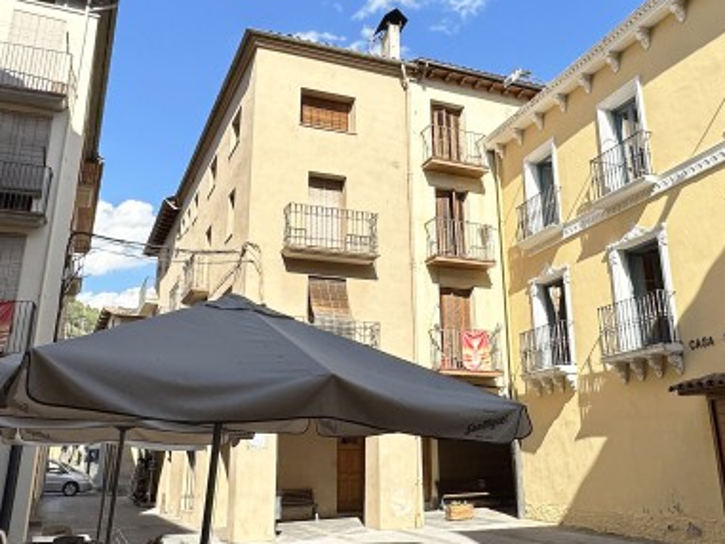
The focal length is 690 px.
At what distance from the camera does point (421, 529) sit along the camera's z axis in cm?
1663

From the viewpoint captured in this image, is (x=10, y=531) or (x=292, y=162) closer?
(x=10, y=531)

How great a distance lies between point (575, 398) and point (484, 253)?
15.6 ft

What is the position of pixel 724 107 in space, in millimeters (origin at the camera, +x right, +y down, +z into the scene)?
(6603, -3029, 12227)

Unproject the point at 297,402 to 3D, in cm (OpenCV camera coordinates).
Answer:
(-27, 54, 304)

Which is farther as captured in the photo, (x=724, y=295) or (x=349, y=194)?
(x=349, y=194)

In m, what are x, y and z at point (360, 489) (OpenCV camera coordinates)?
(-0.01, 5.97, 20.02)

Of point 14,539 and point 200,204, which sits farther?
point 200,204

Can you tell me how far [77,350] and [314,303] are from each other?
13.8m

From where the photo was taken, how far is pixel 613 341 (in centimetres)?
1468

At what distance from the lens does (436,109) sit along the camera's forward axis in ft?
65.2

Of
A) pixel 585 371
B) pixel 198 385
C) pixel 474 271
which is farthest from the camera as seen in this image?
pixel 474 271

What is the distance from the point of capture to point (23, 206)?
1575cm

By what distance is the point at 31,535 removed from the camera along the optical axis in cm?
1640

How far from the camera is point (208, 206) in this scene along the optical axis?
74.5ft

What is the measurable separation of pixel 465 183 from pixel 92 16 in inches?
430

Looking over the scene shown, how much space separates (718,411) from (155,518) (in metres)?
16.5

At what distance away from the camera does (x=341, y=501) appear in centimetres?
1987

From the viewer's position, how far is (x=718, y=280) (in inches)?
483

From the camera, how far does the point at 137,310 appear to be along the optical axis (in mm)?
30658

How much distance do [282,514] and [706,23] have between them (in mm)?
15206

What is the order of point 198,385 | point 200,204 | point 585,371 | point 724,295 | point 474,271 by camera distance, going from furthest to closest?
1. point 200,204
2. point 474,271
3. point 585,371
4. point 724,295
5. point 198,385

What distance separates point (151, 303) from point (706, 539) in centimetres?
2285
